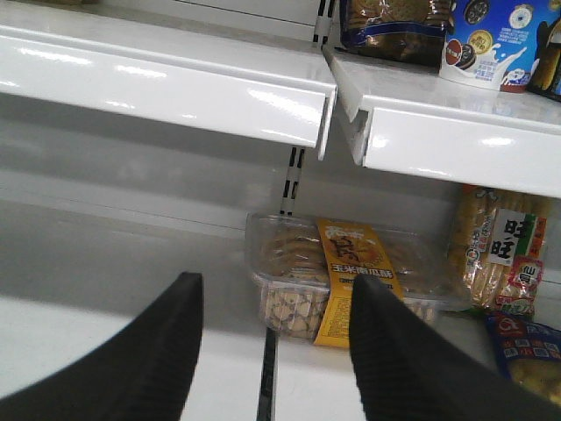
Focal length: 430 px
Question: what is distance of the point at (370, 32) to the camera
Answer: approx. 0.429 m

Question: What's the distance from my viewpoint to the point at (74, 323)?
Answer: approx. 0.454 m

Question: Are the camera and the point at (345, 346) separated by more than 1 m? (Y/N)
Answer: N

